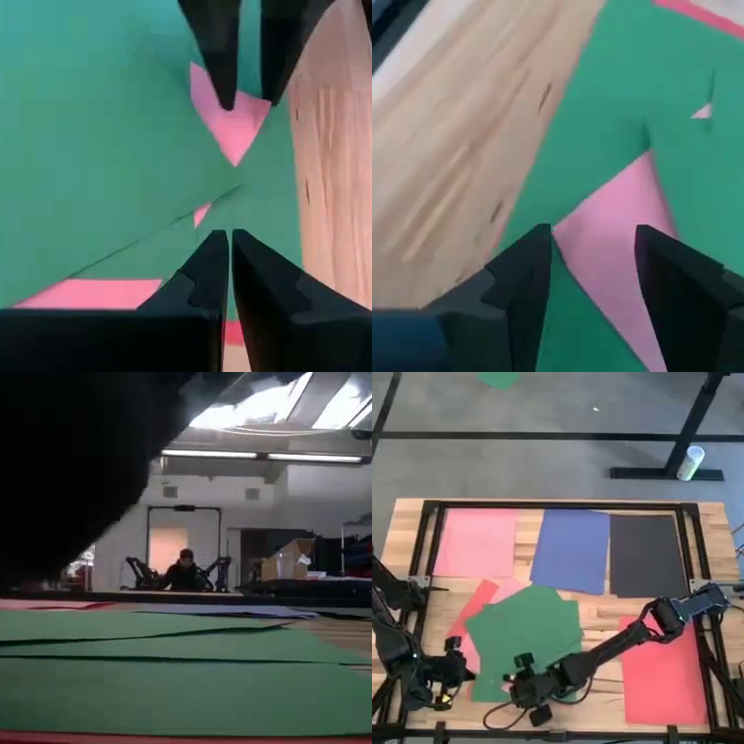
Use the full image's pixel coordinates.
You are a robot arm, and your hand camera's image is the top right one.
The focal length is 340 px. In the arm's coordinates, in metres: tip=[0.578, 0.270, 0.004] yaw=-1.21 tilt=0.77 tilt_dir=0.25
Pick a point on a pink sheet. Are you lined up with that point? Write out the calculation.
Pink sheet: at (614, 257)
Going straight down, the gripper lands at: (594, 249)
Error right in the image ≈ 0.007 m
Error up in the image ≈ -0.002 m
Image right, in the arm's axes = (cos(yaw), sin(yaw)) = (cos(-1.21), sin(-1.21)) = (0.353, -0.936)
Image up, in the arm's axes = (-sin(yaw), cos(yaw)) = (0.936, 0.353)
Move = error right × image right + error up × image up = 0.007 × (0.353, -0.936) + (-0.002) × (0.936, 0.353) = (0.001, -0.007) m
Goal = tip + move = (0.578, 0.270) + (0.001, -0.007) = (0.579, 0.263) m
Length of the move = √(0.001² + (-0.007)²) = 0.007 m
Lined up (within 0.02 m)? 0.007 < 0.02, so yes
